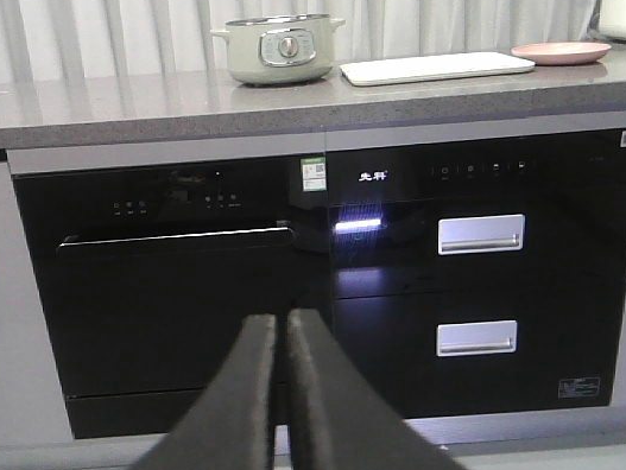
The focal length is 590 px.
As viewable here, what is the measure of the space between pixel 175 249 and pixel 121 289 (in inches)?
5.66

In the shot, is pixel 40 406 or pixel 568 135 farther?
pixel 40 406

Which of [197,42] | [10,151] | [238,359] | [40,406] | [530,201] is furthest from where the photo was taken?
[197,42]

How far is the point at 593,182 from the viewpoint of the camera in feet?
3.770

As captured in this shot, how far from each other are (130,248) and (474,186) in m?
0.671

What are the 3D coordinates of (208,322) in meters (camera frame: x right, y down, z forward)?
(-0.216, 0.180, 1.213)

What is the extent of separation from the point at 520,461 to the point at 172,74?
1271 millimetres

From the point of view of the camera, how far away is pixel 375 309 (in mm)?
1232

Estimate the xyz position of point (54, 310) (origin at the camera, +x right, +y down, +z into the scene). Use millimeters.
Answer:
(-522, 152, 1171)

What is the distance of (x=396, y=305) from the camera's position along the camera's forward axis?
123.3cm

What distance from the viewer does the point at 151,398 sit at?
1277 millimetres

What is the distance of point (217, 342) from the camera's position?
123.4 centimetres

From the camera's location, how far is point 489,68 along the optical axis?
1.225 metres

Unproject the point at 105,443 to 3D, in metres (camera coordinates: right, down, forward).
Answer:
(-0.466, 0.467, 1.327)

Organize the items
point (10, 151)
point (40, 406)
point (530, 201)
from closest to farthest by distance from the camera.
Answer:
point (10, 151)
point (530, 201)
point (40, 406)

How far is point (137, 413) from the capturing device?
129.1 cm

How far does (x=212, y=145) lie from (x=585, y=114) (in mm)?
679

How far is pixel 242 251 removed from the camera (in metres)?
1.154

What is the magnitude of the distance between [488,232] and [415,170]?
19.9 cm

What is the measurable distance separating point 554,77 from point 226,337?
0.822 meters

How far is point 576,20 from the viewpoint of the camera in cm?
163.9

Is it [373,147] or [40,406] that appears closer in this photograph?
[373,147]

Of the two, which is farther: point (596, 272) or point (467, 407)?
point (467, 407)
